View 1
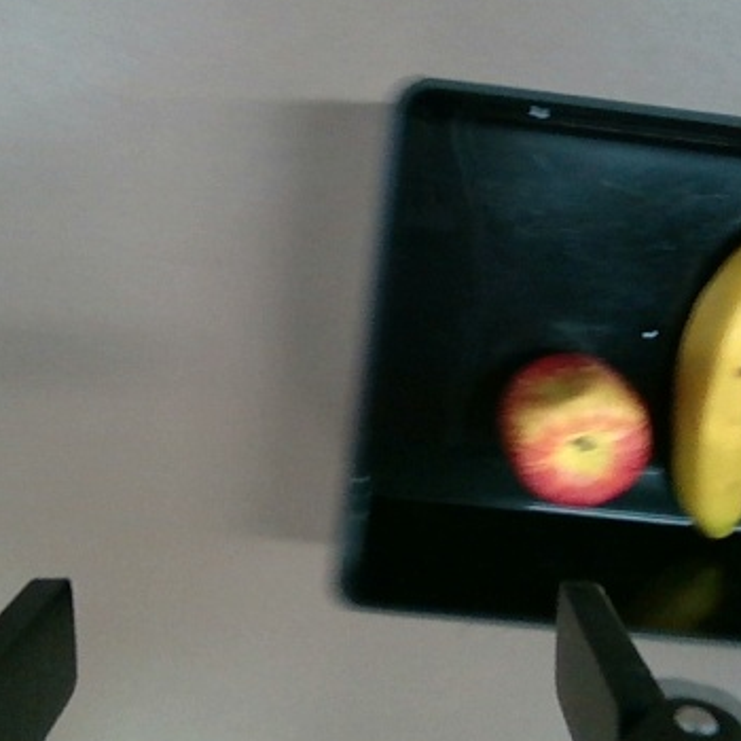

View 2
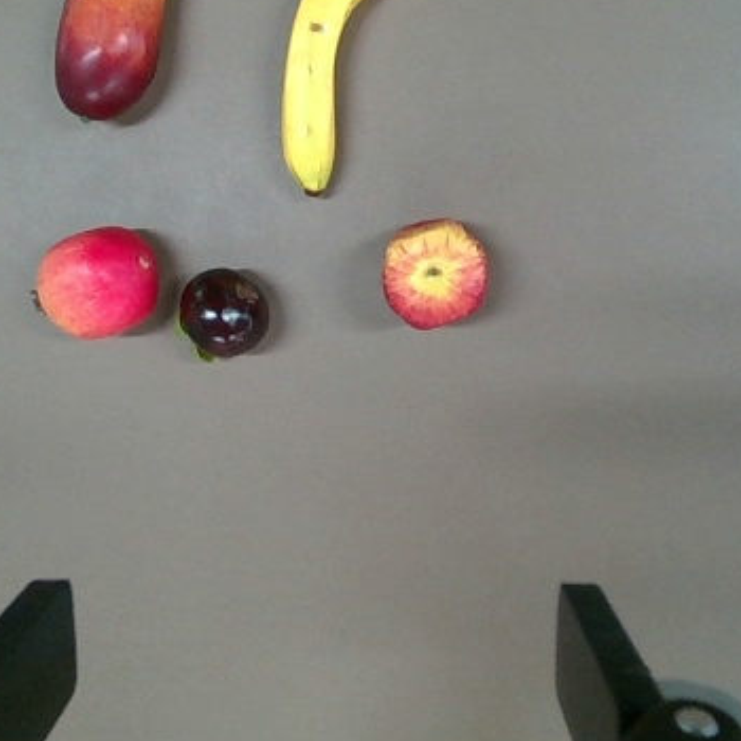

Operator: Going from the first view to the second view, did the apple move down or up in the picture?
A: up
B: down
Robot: A
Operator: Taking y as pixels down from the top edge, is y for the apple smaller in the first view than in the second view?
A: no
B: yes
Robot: A
